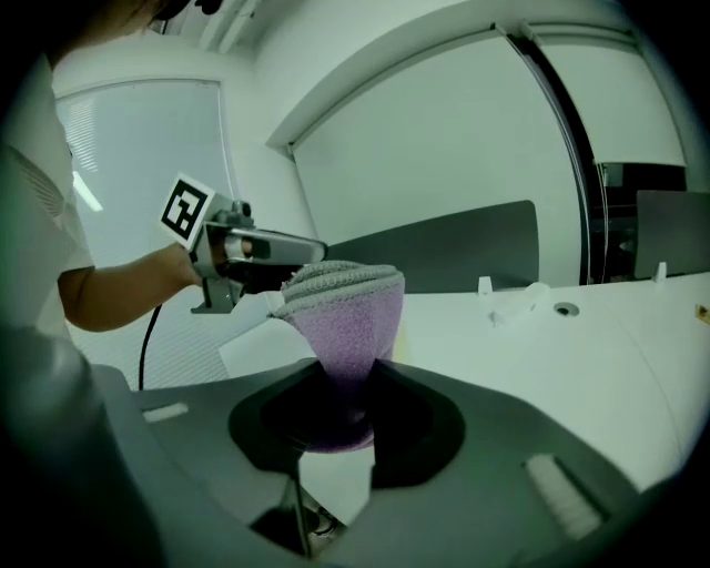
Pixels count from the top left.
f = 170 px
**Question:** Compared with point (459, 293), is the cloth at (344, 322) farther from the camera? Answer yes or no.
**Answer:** No

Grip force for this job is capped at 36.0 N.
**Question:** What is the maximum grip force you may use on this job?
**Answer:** 36.0 N

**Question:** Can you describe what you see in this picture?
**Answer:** A folded purple and grey cloth is held up in front of me above a white table, while a person on the left reaches toward it with another gripper carrying a square marker.

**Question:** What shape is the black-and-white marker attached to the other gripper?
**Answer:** The marker is square.

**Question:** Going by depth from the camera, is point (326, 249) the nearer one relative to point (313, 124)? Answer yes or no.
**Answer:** Yes

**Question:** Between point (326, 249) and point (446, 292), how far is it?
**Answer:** 19.3 inches

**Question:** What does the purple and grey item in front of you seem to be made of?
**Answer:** It seems to be made of soft, fuzzy fabric.

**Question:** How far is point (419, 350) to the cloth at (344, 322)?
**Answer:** 12.8 inches

